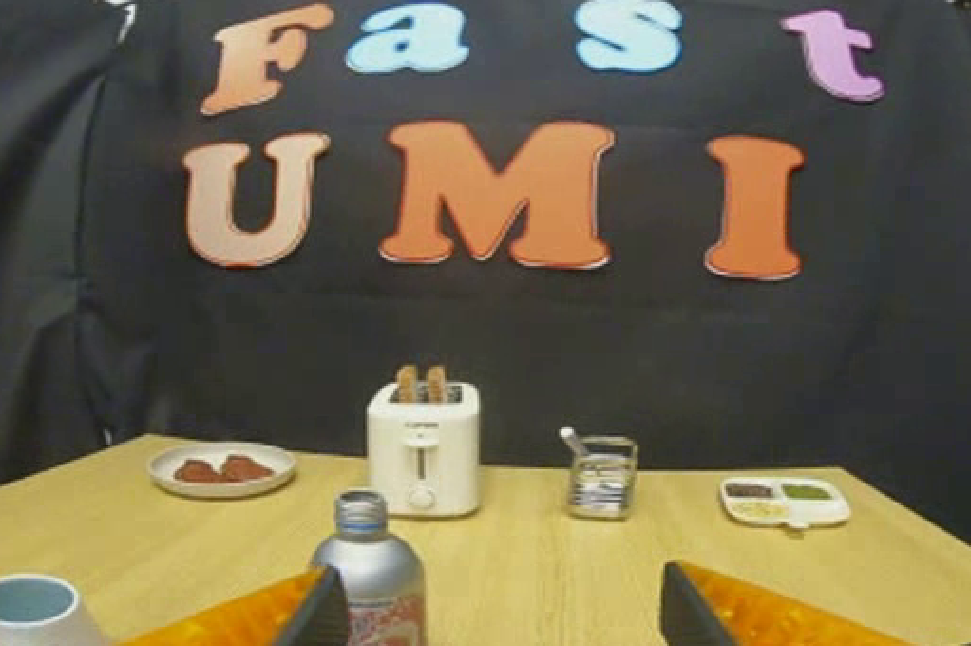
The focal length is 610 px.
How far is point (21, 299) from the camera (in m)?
0.968
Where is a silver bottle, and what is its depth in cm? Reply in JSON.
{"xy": [375, 605], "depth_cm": 33.1}
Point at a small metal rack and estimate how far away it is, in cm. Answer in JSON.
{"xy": [601, 477], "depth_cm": 77.9}
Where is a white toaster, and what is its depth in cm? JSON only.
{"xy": [424, 447], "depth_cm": 74.0}
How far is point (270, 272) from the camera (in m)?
1.065
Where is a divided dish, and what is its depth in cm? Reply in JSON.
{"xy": [785, 500], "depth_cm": 76.5}
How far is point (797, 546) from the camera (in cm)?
63.7
